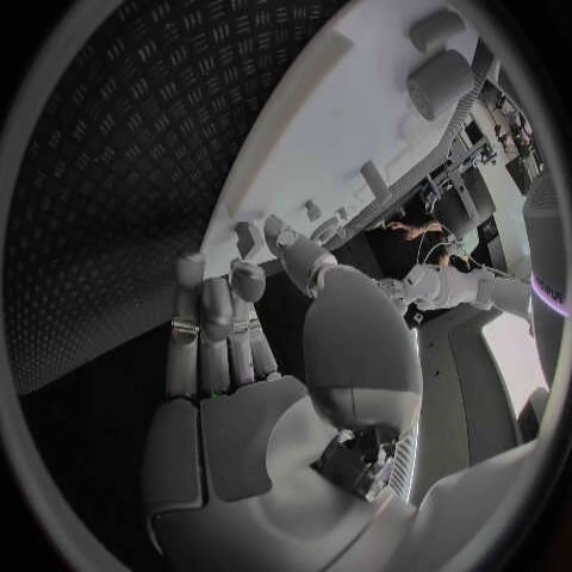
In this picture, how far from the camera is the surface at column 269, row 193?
9.8 cm
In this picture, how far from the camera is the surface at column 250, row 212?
10.5 cm
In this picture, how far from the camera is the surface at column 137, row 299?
12.6 cm
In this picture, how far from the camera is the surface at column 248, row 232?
12.6 cm
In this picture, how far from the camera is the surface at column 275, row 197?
10.6 cm
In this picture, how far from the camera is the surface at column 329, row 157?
9.6 cm
